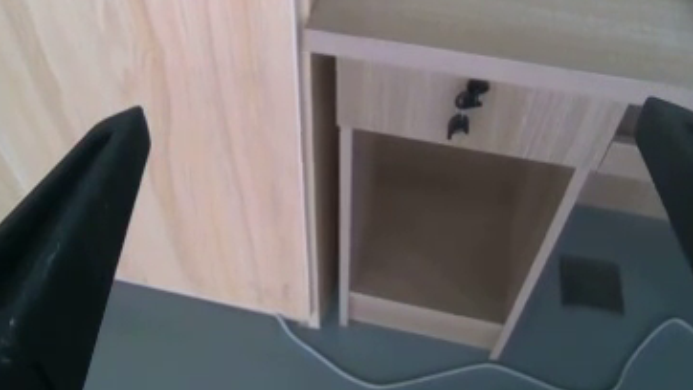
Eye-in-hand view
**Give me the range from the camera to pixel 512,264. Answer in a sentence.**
In camera coordinates, pixel 512,264 has a depth of 39.9 in.

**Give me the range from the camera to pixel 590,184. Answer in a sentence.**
In camera coordinates, pixel 590,184 has a depth of 46.9 in.

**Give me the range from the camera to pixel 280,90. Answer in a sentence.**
In camera coordinates, pixel 280,90 has a depth of 25.2 in.

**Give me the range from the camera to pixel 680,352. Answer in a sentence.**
In camera coordinates, pixel 680,352 has a depth of 42.4 in.

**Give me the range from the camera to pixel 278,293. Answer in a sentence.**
In camera coordinates, pixel 278,293 has a depth of 38.6 in.

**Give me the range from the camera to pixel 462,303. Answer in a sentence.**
In camera coordinates, pixel 462,303 has a depth of 40.1 in.

